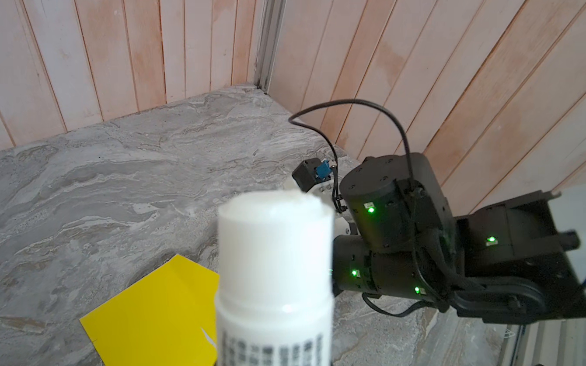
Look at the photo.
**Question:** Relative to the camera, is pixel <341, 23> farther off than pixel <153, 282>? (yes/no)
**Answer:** Yes.

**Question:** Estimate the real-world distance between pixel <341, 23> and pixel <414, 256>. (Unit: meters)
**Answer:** I get 0.558 m.

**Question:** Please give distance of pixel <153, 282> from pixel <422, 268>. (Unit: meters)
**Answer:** Estimated: 0.304 m.

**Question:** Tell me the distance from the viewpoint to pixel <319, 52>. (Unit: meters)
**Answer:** Around 0.712 m.

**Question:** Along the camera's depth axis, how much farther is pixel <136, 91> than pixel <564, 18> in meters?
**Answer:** 0.106 m behind.

